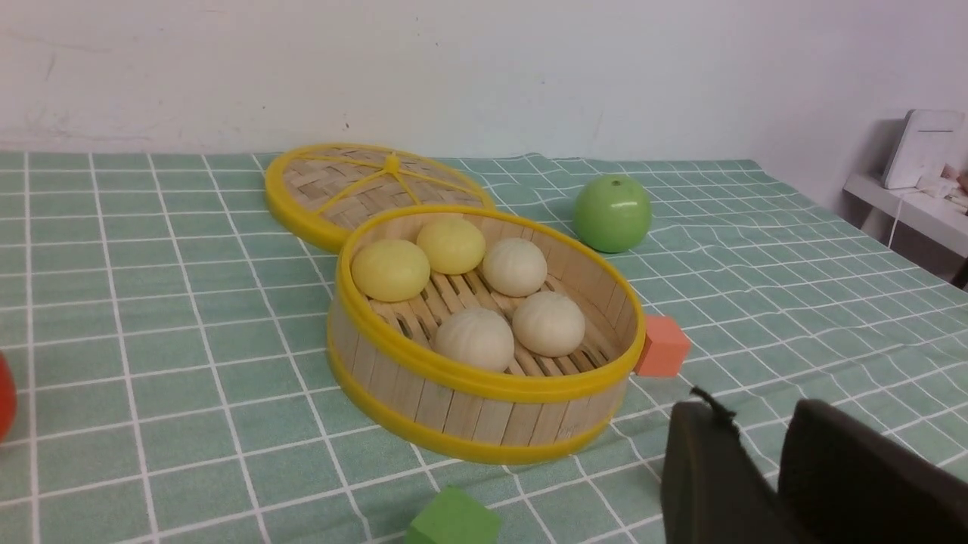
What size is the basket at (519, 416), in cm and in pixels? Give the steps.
Real span ≈ 19.2 cm
Edge pixels: (336, 296), (628, 375)
Apparent span = √((628 − 336)² + (375 − 296)²) = 302 px
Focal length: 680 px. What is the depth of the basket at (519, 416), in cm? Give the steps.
Depth = focal length × real span ÷ apparent span = 680 × 19.2 ÷ 302 = 43.2 cm
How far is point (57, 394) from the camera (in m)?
0.38
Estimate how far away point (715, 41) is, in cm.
91.0
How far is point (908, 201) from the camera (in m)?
1.19
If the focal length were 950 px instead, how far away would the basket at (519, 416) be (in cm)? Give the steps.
Depth = focal length × real span ÷ apparent span = 950 × 19.2 ÷ 302 = 60.4 cm
